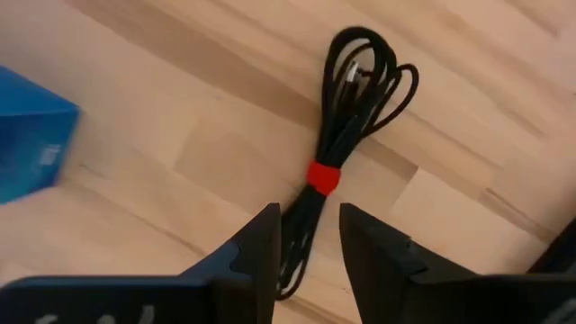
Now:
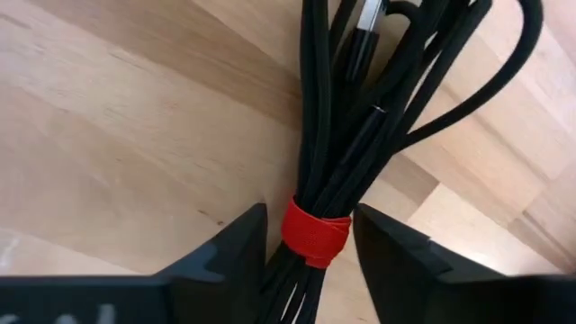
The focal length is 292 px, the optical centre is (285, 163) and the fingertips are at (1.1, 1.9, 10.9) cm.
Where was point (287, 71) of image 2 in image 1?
[315, 104]
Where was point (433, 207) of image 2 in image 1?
[417, 185]
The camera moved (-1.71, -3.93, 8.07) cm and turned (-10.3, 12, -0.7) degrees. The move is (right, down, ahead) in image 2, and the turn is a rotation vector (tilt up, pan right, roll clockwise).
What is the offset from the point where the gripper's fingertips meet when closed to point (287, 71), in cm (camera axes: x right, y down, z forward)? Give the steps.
Match in image 1: (315, 104)
Lens distortion: small
With the camera's turn undone = (315, 104) rotated by (10.3, -12, 0.7) degrees = (255, 46)
Parallax in x = 255 - 287 = -32 px
Pixels from centre = 255 - 285 = -30 px
Depth = (focal length * move right - pixels from centre * move ahead) / parallax = (292 * (-1.71) - (-30) * 8.07) / (-32) = (-499.32 - (-242.1)) / (-32) = -257.22 / (-32) = 8.0 cm
Right of the camera = (x - centre x) * depth / focal length = (287 - 285) * 8.0 / 292 = 0.1 cm
Down from the camera = (y - centre y) * depth / focal length = (71 - 163) * 8.0 / 292 = -2.5 cm
Offset = (right, down, depth) - fingertips = (0.1, -2.5, 8.0) - (1.1, 1.9, 10.9) = (-1.0, -4.4, -2.9) cm
Between the fingers? no
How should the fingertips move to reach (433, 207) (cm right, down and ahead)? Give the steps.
Match in image 1: (417, 185)
Lens distortion: small
With the camera's turn undone = (417, 185) rotated by (10.3, -12, 0.7) degrees = (349, 134)
Parallax in x = 349 - 433 = -84 px
Pixels from centre = 349 - 285 = 64 px
Depth = (focal length * move right - pixels from centre * move ahead) / parallax = (292 * (-1.71) - 64 * 8.07) / (-84) = (-499.32 - 516.48) / (-84) = -1015.8 / (-84) = 12.1 cm
Right of the camera = (x - centre x) * depth / focal length = (433 - 285) * 12.1 / 292 = 6.1 cm
Down from the camera = (y - centre y) * depth / focal length = (207 - 163) * 12.1 / 292 = 1.8 cm
Offset = (right, down, depth) - fingertips = (6.1, 1.8, 12.1) - (1.1, 1.9, 10.9) = (5.0, -0.1, 1.2) cm
Between the fingers? no
